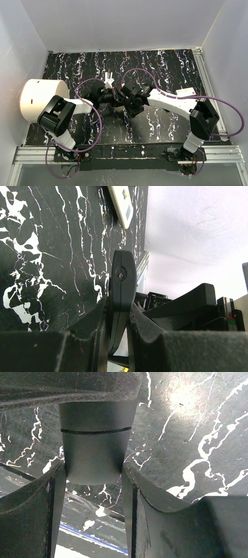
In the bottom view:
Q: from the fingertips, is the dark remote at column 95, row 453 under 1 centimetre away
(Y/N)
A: N.
